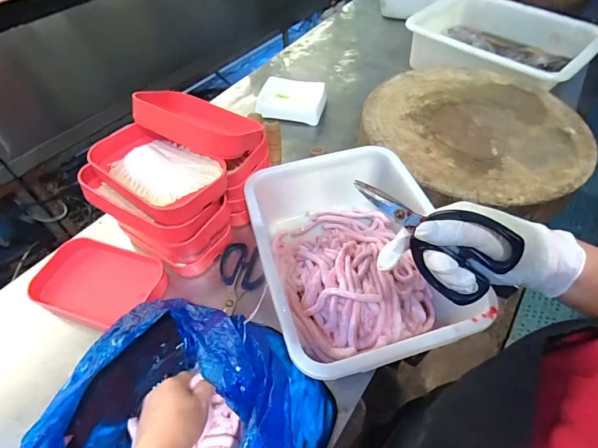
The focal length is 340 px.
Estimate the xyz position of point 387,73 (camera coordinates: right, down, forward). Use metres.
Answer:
(0.266, -0.453, 1.017)

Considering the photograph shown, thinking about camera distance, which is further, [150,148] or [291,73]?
[291,73]

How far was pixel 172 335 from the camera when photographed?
0.493 m

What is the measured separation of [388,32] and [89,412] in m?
1.316

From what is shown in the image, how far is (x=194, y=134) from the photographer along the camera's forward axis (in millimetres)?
470

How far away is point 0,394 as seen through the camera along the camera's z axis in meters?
0.459

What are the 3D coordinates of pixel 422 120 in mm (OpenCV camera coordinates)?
(239, -201, 657)

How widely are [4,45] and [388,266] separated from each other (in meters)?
1.445

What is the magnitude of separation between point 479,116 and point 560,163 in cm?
16.5

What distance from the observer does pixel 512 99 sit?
2.266 feet

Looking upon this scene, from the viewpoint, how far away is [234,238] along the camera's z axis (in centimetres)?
62.6

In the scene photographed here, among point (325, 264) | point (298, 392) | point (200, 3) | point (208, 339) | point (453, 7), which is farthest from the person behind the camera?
point (200, 3)

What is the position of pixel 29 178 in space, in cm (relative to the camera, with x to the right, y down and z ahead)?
(-80.3, -13.7, 101.0)

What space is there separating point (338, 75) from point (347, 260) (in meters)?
0.707

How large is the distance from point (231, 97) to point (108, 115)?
475 millimetres

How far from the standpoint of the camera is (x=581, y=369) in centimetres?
20.3

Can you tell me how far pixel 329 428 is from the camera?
406 mm

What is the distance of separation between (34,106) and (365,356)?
1.535 meters

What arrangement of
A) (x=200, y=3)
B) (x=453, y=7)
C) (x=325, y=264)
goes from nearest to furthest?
1. (x=325, y=264)
2. (x=453, y=7)
3. (x=200, y=3)

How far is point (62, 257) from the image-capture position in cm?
54.3

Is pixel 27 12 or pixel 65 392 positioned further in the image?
pixel 27 12

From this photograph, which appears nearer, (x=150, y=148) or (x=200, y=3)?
(x=150, y=148)

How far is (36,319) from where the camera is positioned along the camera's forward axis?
20.23 inches
